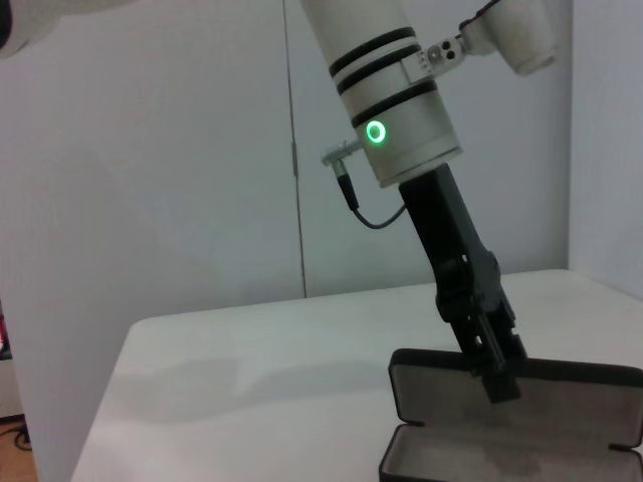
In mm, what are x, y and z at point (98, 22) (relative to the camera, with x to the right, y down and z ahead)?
(-263, -254, 706)

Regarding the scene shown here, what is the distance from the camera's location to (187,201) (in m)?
0.774

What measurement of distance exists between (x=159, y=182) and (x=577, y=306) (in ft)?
1.729

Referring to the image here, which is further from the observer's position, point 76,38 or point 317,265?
point 317,265

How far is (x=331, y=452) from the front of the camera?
0.443 metres

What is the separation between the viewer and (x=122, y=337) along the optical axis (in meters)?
0.808

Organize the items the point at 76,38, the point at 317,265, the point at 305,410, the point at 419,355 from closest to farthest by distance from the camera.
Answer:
the point at 419,355 → the point at 305,410 → the point at 76,38 → the point at 317,265

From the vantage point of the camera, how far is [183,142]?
2.474ft

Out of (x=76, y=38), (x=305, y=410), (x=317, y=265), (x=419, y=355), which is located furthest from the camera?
(x=317, y=265)

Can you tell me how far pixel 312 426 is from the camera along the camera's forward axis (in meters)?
0.480

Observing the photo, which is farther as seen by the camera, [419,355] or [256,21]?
[256,21]

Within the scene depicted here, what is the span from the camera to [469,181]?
0.816 meters

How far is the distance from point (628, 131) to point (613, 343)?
9.60 inches

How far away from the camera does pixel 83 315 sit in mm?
794

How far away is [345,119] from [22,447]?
5.516 ft

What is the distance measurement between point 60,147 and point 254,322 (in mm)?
315

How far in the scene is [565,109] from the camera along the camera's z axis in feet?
2.635

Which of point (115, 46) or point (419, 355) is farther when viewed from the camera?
point (115, 46)

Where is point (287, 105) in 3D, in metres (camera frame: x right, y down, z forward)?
(-0.050, -0.171, 0.759)

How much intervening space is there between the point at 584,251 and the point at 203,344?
0.495 metres

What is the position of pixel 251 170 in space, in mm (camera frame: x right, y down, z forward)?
(-97, -93, 775)

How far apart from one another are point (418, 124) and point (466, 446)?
22.2cm

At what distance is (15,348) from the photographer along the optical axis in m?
0.795
